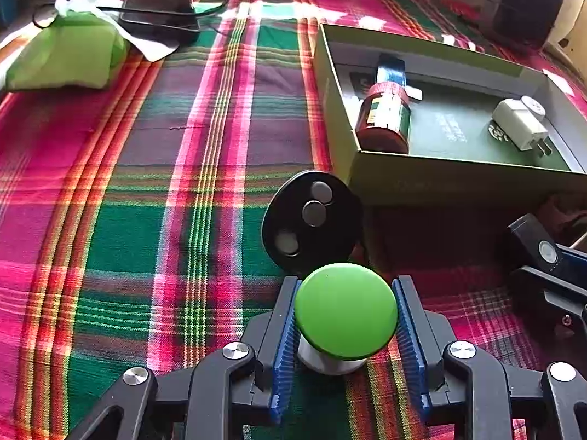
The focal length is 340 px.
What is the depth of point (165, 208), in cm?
14.7
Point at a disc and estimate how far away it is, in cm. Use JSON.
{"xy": [311, 221], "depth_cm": 13.3}
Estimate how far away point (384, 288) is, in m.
0.108
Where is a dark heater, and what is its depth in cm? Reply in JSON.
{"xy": [524, 3], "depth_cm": 37.0}
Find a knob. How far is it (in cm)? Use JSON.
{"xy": [346, 312], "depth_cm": 10.1}
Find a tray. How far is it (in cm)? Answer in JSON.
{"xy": [455, 178], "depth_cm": 16.5}
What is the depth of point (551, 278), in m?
0.132
